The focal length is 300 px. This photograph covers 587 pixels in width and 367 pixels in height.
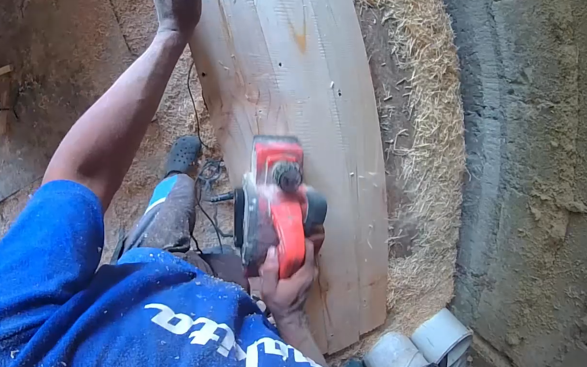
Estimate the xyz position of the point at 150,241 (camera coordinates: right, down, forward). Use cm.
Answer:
(-29.7, 12.7, 56.3)

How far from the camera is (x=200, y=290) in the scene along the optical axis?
1.033 ft

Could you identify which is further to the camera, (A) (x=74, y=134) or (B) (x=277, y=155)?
(B) (x=277, y=155)

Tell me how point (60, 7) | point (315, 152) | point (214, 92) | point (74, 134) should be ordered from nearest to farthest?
point (74, 134), point (214, 92), point (315, 152), point (60, 7)

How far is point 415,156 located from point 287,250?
409mm

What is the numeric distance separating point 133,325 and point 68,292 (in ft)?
0.189

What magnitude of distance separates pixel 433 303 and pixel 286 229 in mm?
761

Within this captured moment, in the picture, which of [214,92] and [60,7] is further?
[60,7]

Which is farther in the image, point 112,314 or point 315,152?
point 315,152

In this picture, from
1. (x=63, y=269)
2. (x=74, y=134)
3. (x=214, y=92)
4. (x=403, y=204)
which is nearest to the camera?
(x=63, y=269)

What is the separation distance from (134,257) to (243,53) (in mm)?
419

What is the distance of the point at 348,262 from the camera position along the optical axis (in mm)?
646

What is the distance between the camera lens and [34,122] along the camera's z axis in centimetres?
93.1

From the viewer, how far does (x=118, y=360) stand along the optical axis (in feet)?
0.476

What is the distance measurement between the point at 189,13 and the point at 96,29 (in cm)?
97.6

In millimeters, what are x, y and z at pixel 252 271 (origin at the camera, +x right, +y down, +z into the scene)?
(-68, 155, 502)

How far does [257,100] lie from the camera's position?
18.31 inches

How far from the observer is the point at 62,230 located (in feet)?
0.596

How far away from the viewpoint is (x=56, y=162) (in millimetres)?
222

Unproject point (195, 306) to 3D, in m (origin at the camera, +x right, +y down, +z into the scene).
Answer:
(-0.095, 0.126, 0.270)

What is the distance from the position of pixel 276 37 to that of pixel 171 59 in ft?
0.602

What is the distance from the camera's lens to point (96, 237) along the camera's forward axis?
0.223 m

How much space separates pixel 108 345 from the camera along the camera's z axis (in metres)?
0.150
